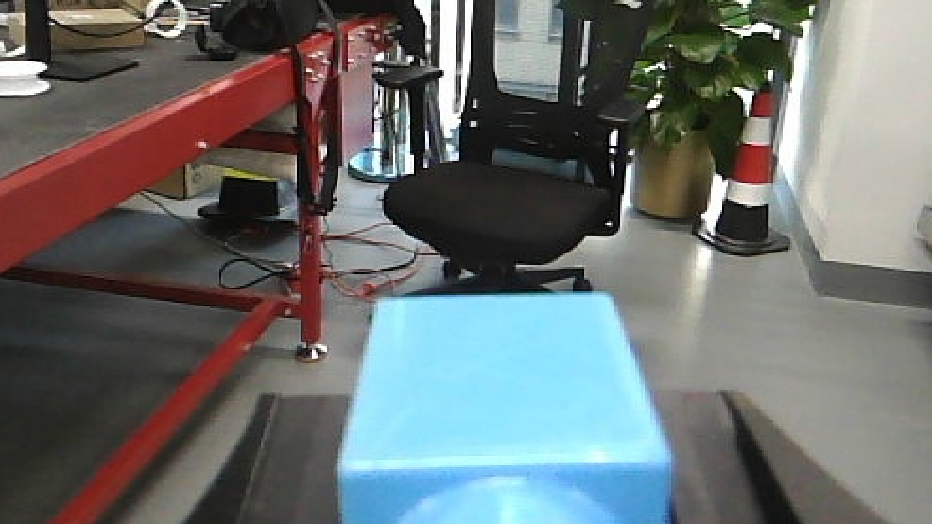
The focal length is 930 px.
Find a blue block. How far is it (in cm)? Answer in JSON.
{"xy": [501, 390], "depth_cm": 8.9}
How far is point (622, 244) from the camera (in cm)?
289.9
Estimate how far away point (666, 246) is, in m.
2.899
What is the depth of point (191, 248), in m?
2.695
